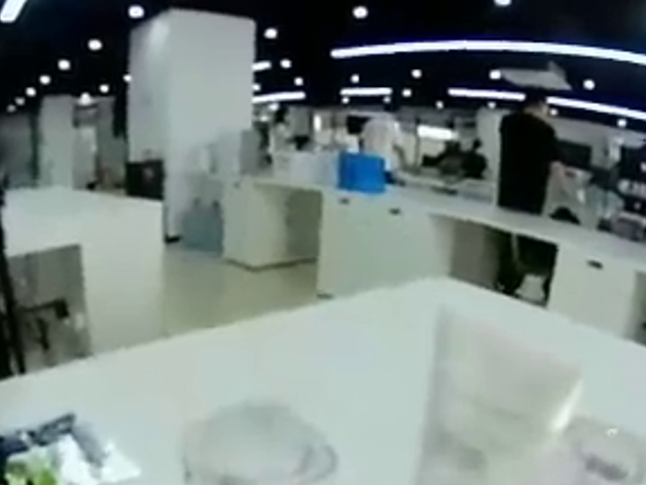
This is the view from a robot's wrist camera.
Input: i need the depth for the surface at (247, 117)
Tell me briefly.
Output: Approximately 4.79 m.
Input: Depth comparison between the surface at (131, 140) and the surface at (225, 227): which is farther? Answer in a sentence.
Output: The surface at (131, 140) is farther.
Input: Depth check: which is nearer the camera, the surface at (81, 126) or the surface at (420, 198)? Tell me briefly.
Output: The surface at (420, 198), it seems.
